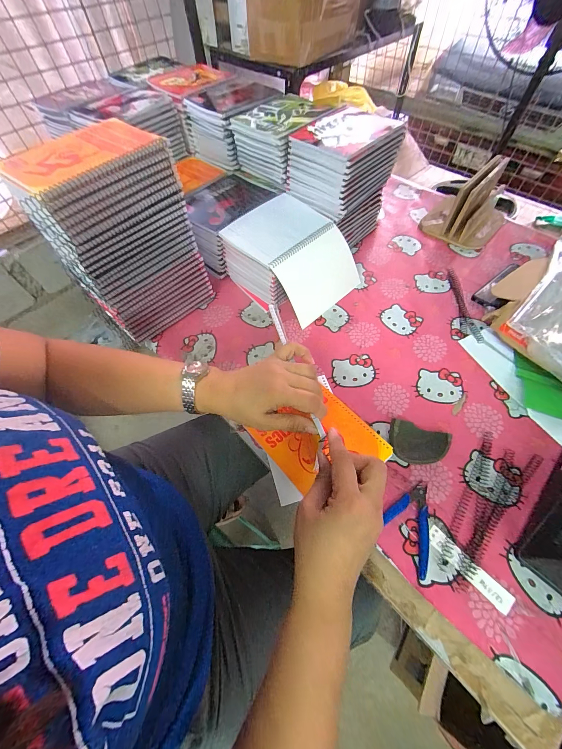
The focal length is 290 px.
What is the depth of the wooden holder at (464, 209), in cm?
71.1
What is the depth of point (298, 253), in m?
0.579
